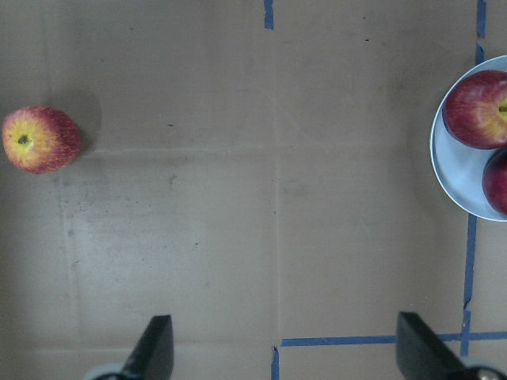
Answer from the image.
The apple at x=41, y=138 is positioned to the gripper's left.
For the fingers to line up with the plate at x=458, y=162, the hand should shift 21.6 cm to the right.
In tool coordinates, the vertical delta from the gripper's pointing axis to the plate at x=458, y=162 is 6.3 cm up.
In the wrist camera frame, the gripper points at the apple at x=41, y=138 by going up.
